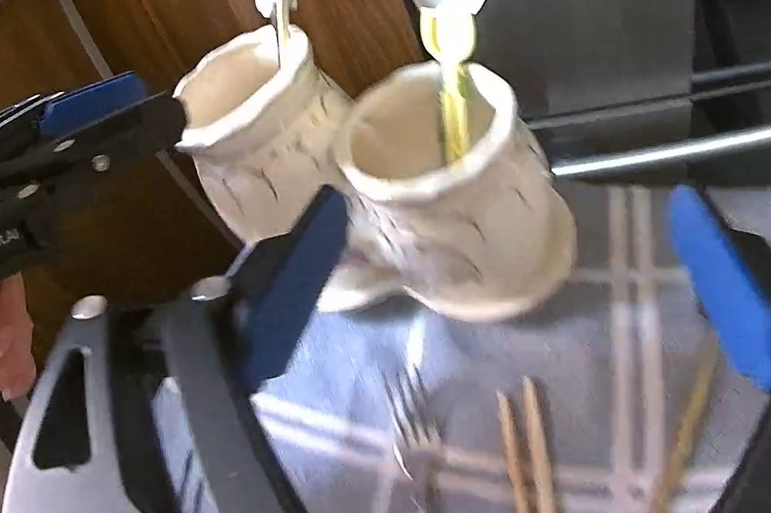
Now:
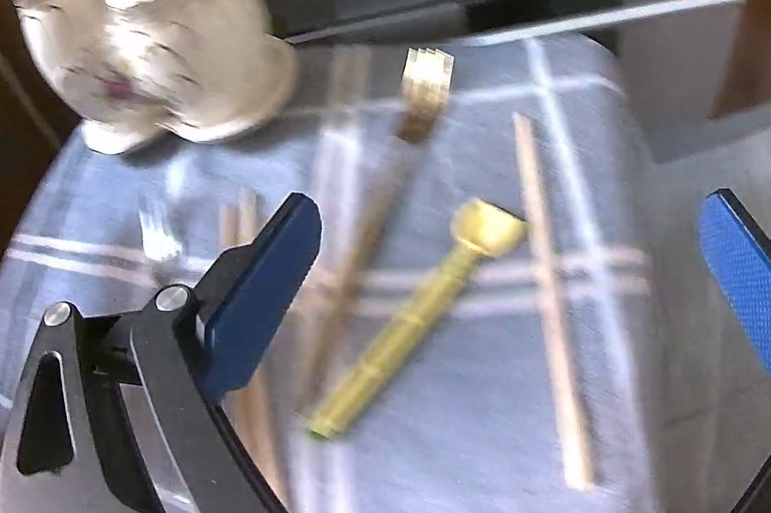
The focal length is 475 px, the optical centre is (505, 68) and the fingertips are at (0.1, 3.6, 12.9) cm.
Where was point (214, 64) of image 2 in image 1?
[500, 253]
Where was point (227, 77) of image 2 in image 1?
[510, 262]
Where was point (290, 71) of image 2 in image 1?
[572, 238]
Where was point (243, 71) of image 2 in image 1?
[528, 251]
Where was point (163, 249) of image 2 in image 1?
[416, 436]
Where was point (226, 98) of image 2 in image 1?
[504, 280]
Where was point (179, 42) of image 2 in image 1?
[462, 238]
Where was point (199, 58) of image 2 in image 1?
[484, 251]
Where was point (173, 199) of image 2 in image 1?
[423, 376]
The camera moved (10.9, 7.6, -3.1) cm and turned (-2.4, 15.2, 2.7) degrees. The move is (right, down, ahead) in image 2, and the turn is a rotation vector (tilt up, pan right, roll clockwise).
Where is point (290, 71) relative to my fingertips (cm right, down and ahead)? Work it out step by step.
In image 1: (572, 238)
Lens distortion: too large to triangulate
Estimated depth ≈ 27.7 cm
Right of the camera ≈ -13.5 cm
Down from the camera ≈ 0.2 cm
Offset = (right, down, depth) − fingertips = (-13.5, 0.2, 27.7) − (0.1, 3.6, 12.9) = (-13.6, -3.4, 14.8) cm
Between the fingers? no
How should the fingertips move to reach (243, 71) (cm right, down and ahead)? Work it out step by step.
In image 1: (528, 251)
Lens distortion: too large to triangulate
Estimated depth ≈ 23.9 cm
Right of the camera ≈ -14.8 cm
Down from the camera ≈ 0.2 cm
Offset = (right, down, depth) − fingertips = (-14.8, 0.2, 23.9) − (0.1, 3.6, 12.9) = (-14.9, -3.4, 11.0) cm
Between the fingers? no
